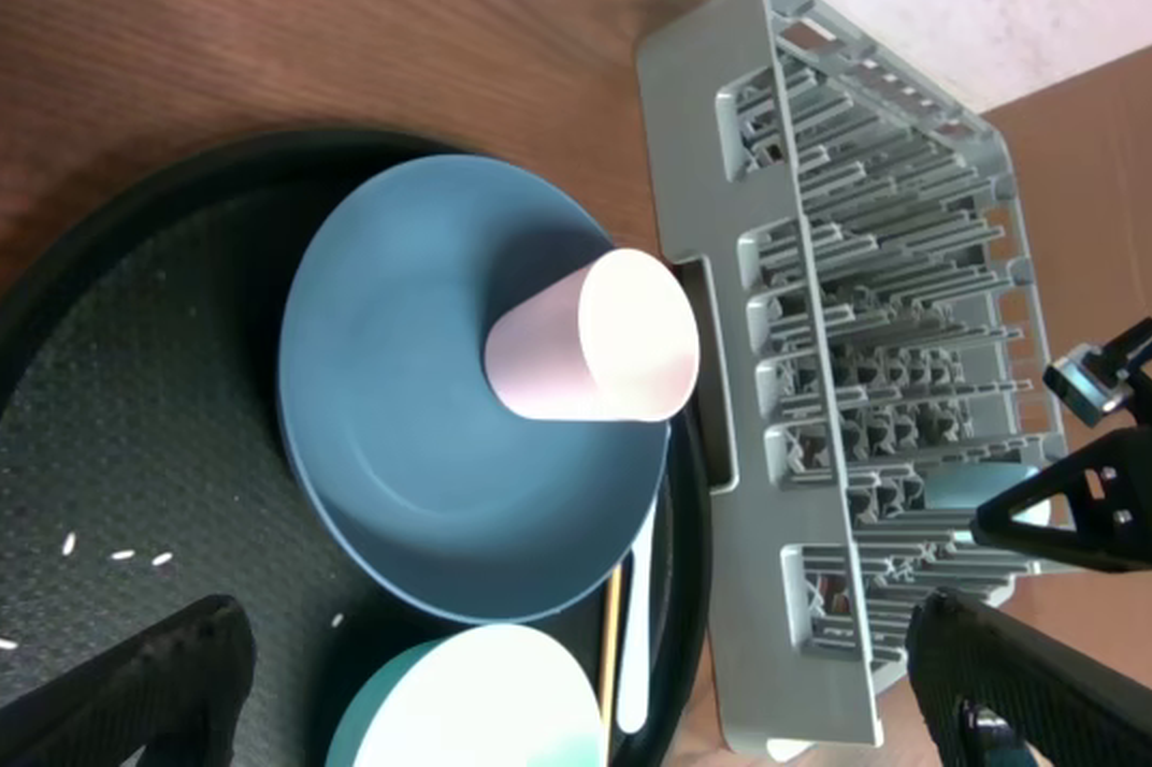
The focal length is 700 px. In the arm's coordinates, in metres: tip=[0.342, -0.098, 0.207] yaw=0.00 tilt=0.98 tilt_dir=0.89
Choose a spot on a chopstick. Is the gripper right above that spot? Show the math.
Chopstick: pixel (609, 641)
Where the gripper would land: (167, 578)
Gap right in the image ≈ 0.215 m
Gap up in the image ≈ -0.034 m
Image right, in the arm's axes = (cos(yaw), sin(yaw)) = (cos(0.00), sin(0.00)) = (1.000, 0.000)
Image up, in the arm's axes = (-sin(yaw), cos(yaw)) = (0.000, 1.000)
Move = gap right × image right + gap up × image up = 0.215 × (1.000, 0.000) + (-0.034) × (0.000, 1.000) = (0.215, -0.034) m
New position = tip + move = (0.342, -0.098) + (0.215, -0.034) = (0.557, -0.132) m
Length of the move = √(0.215² + (-0.034)²) = 0.218 m
Lined up (within 0.02 m)? 0.218 ≥ 0.02, so no
